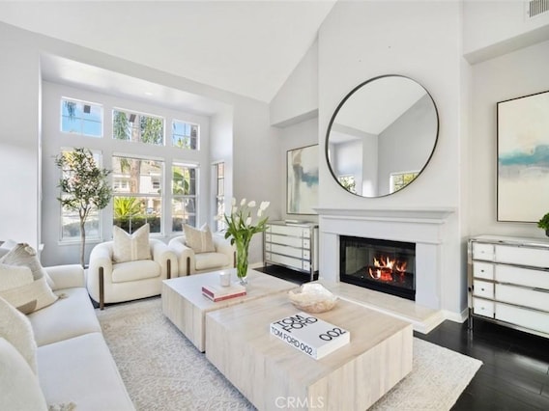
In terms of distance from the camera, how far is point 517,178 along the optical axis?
9.14 feet

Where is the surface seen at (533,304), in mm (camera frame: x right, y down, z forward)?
(2204, 845, 2323)

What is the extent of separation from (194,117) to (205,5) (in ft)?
7.52

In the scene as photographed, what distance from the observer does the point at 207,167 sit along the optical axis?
19.0 feet

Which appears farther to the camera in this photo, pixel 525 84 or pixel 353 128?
pixel 353 128

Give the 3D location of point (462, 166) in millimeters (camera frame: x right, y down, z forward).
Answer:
(2031, -423, 2934)

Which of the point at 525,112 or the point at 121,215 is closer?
the point at 525,112

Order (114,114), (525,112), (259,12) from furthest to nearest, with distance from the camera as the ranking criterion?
(114,114)
(259,12)
(525,112)

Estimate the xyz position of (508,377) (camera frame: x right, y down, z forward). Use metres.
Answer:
(1.67, 1.23, 1.94)

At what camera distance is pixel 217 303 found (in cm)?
217

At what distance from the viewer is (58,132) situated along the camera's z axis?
166 inches

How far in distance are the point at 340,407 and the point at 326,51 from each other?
4368 millimetres

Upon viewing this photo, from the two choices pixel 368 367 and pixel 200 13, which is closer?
pixel 368 367

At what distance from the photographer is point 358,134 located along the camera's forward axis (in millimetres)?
3749

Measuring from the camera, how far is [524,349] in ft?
7.53

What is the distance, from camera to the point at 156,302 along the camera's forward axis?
3234 mm

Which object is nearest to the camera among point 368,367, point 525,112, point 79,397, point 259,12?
point 79,397

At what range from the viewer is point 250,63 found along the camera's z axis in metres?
4.62

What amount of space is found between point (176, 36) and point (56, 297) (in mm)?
3637

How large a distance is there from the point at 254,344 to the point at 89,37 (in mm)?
4302

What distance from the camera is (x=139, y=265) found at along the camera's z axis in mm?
3276

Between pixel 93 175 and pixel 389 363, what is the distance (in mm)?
4328

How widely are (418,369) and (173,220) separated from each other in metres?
4.72
